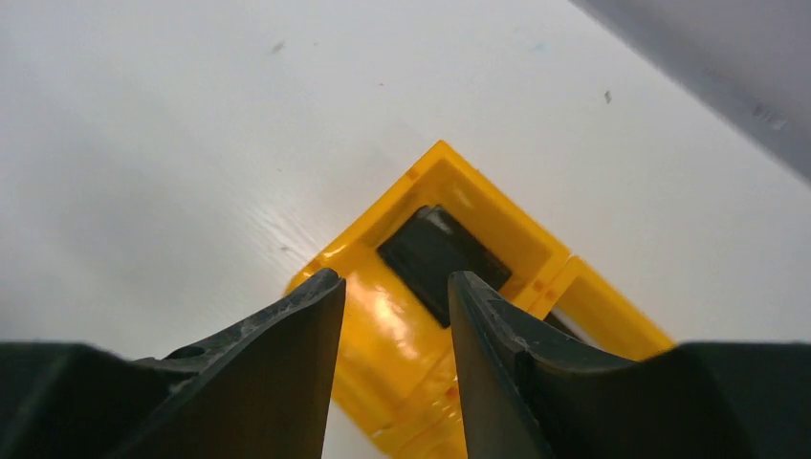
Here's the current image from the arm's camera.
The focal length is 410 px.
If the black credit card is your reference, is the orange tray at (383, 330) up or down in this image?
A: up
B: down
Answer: B: down
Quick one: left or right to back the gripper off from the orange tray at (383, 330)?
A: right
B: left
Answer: A: right
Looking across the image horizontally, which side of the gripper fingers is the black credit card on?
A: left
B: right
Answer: B: right
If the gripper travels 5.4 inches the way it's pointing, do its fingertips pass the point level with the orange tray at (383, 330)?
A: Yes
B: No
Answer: A: Yes
